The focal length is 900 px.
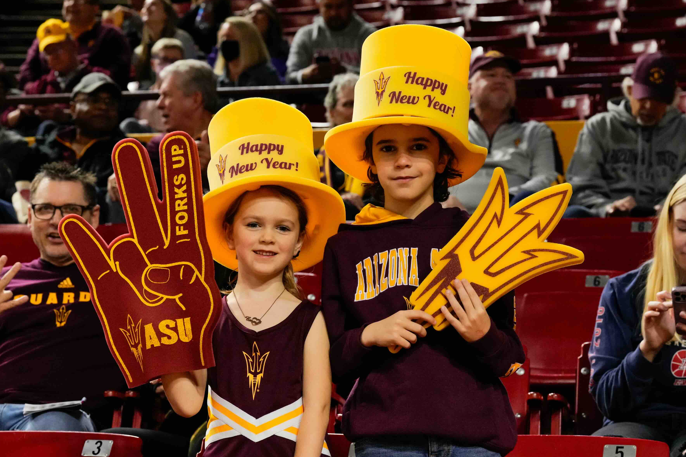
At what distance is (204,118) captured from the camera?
166 inches

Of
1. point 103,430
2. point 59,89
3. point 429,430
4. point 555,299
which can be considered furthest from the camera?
point 59,89

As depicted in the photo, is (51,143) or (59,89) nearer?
(51,143)

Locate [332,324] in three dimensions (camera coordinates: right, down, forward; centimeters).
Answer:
(-2, 22, 204)

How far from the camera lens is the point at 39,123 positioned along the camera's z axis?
20.0 ft

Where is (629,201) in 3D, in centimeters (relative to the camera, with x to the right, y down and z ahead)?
(134, -13, 424)

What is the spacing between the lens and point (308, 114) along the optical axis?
6.22 meters

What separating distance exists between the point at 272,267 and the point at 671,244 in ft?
4.09

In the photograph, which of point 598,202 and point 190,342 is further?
point 598,202

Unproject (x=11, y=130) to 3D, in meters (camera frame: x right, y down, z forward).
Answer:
(-2.18, -0.65, 5.88)

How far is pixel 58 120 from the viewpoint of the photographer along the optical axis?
5963 millimetres

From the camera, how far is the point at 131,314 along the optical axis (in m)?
2.02

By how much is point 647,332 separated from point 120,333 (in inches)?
53.8

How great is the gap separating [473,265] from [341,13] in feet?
16.4

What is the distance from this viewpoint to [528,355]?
331 centimetres

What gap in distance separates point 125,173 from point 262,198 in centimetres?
32

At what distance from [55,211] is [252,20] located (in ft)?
13.1

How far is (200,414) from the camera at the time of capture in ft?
9.11

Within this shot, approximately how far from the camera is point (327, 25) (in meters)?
6.68

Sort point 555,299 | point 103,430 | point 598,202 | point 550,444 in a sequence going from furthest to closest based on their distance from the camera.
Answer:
1. point 598,202
2. point 555,299
3. point 103,430
4. point 550,444

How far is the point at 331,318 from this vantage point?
205 cm

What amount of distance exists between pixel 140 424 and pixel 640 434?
1516 millimetres

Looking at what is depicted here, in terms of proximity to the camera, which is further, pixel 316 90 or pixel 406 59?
pixel 316 90
